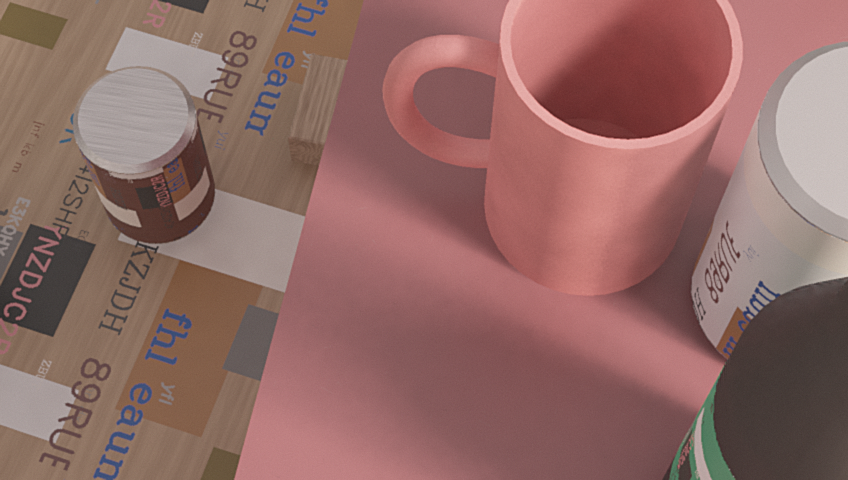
Q: From the mug at pixel (598,85), how far is the can at pixel (145,153)?
(A) 36 inches (B) 17 inches
A: B
Q: From the spot at pixel (760,209), how far is the spot at pixel (192,222)?
(A) 13 inches (B) 24 inches (C) 4 inches (D) 7 inches
A: B
Q: From the spot at pixel (702,441), how far is the spot at pixel (246,167)?
(A) 26 inches (B) 17 inches
A: A
Q: From the spot at pixel (417,345), how far is the spot at pixel (337,20)?
(A) 46 inches (B) 23 inches
A: B
Q: What distance separates the can at pixel (145,153) from the camera?
(A) 56 inches (B) 36 inches
A: B
Q: Estimate depth: the mug at pixel (598,85).
(A) 21 inches (B) 11 inches
A: A
Q: I'm trying to figure out if the spot at pixel (417,345) or the spot at pixel (192,222) is closer to the camera. Which?
(A) the spot at pixel (417,345) (B) the spot at pixel (192,222)
A: A
Q: Guess how far the spot at pixel (246,167) is from the lens.
(A) 61 inches (B) 93 inches (C) 27 inches (D) 41 inches
A: D
